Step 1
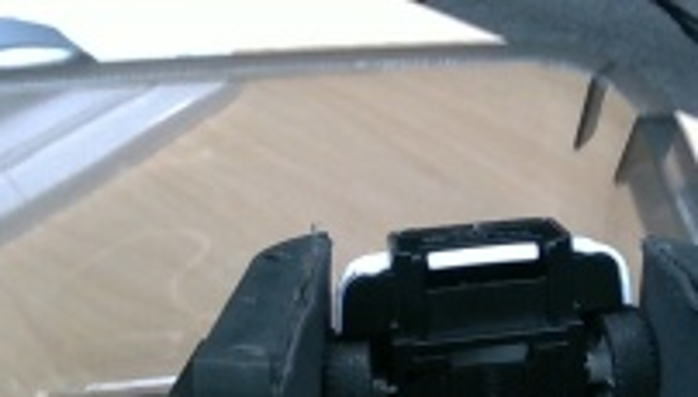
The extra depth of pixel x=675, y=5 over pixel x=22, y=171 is 139.2 centimeters.
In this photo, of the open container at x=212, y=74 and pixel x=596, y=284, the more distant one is the open container at x=212, y=74.
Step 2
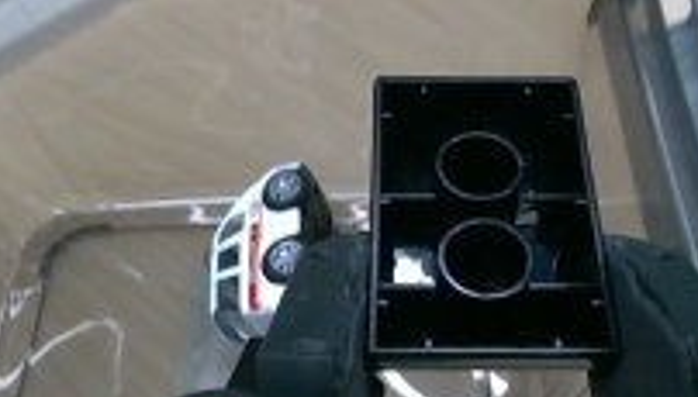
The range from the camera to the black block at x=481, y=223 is 9.1 centimeters.
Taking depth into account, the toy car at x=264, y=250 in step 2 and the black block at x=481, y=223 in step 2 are 16.0 centimeters apart.
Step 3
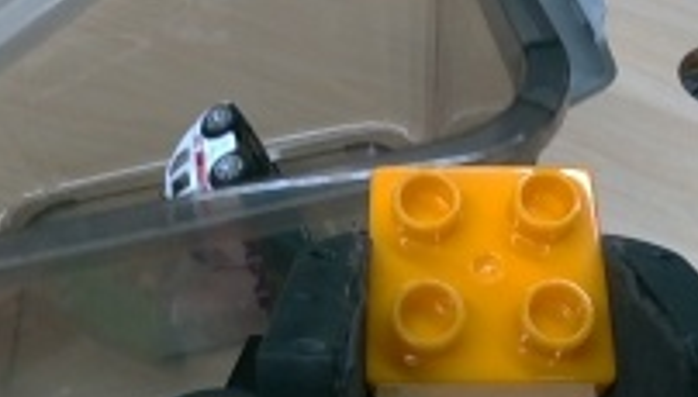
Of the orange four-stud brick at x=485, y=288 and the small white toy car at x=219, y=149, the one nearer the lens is the orange four-stud brick.
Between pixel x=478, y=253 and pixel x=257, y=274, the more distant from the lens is pixel x=257, y=274.
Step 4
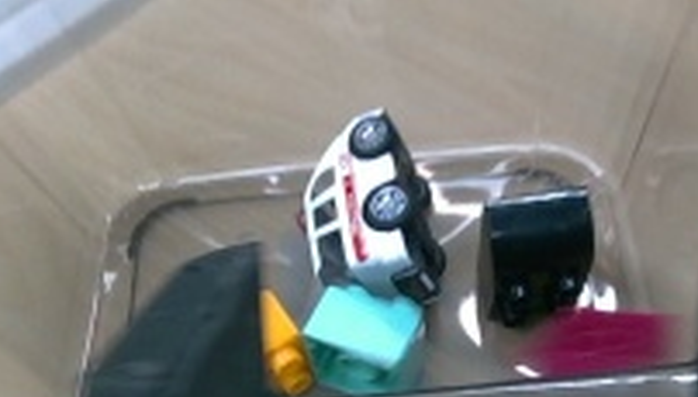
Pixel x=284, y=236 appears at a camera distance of 28.6 centimeters.
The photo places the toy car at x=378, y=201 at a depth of 23.3 centimeters.
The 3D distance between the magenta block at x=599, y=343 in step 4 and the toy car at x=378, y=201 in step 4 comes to 8.4 centimeters.
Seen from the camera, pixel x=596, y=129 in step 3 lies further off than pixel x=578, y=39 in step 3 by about 14.4 centimeters.
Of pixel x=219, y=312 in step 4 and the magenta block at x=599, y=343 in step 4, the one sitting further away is the magenta block at x=599, y=343 in step 4.
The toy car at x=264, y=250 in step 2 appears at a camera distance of 24.5 centimeters.
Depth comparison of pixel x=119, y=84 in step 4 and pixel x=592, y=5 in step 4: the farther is pixel x=119, y=84 in step 4.
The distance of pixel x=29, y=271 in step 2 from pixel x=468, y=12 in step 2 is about 19.4 centimeters.
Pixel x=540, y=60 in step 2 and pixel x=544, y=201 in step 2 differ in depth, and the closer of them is pixel x=544, y=201 in step 2.
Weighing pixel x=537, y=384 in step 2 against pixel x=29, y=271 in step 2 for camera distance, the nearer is pixel x=537, y=384 in step 2.
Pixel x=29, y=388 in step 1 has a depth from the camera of 28.1 centimeters.
